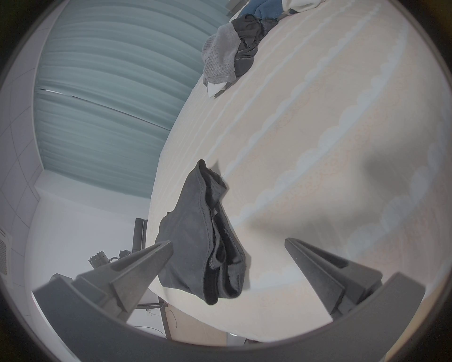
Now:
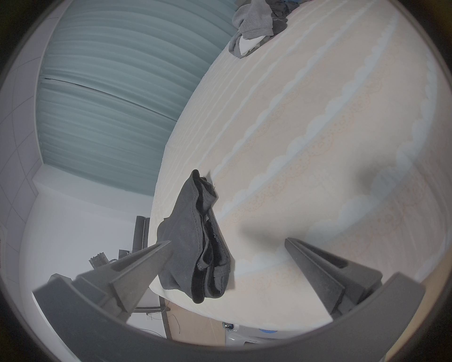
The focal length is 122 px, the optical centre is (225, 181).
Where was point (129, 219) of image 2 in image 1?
[128, 220]
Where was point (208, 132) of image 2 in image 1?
[180, 180]
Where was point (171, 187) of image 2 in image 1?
[160, 210]
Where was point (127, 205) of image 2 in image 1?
[126, 208]
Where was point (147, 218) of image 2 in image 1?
[146, 220]
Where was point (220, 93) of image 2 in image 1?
[192, 137]
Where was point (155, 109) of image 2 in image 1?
[149, 119]
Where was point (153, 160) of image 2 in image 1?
[149, 166]
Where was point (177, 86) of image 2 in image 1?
[169, 96]
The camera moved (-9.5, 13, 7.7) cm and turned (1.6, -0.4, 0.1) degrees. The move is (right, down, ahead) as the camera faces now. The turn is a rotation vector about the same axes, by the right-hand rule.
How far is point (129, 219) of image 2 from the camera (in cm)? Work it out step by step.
In image 1: (128, 220)
Lens distortion: too large to triangulate
Depth by eye ≈ 180.0 cm
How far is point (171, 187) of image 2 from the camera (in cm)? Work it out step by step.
In image 1: (160, 210)
Lens distortion: too large to triangulate
Depth by eye ≈ 45.9 cm
